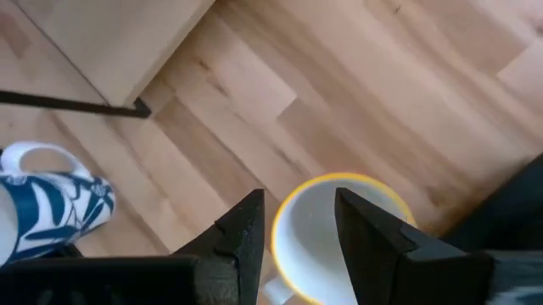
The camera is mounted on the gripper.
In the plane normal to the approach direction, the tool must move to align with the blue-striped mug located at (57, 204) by 208 mm left and 74 mm down.
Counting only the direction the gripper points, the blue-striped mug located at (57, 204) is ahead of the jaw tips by 117 mm.
